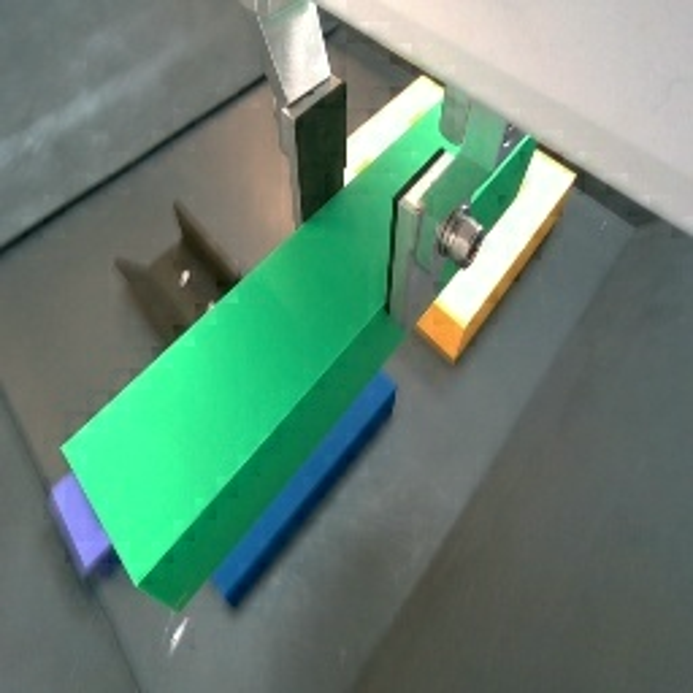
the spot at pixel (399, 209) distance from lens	12 cm.
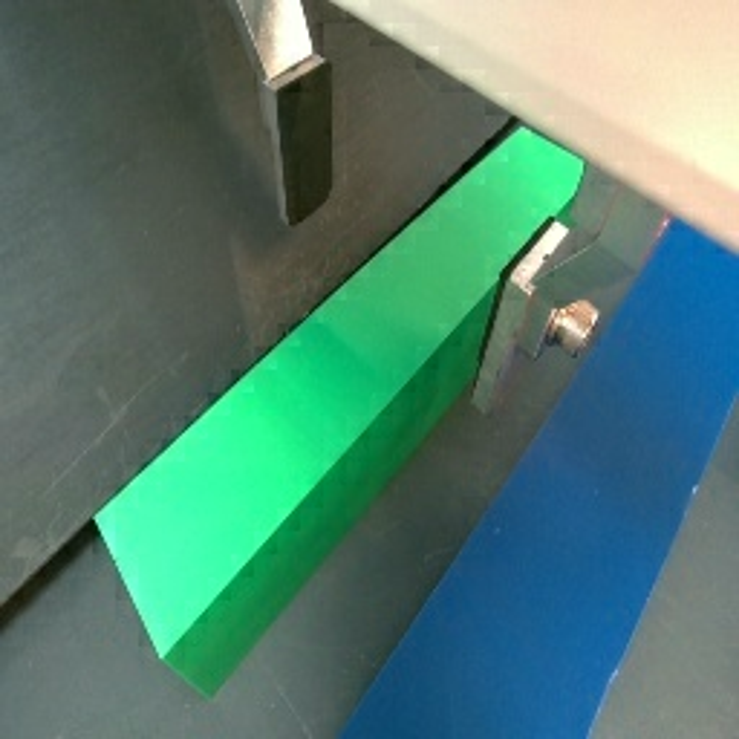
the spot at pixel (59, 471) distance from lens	14 cm.
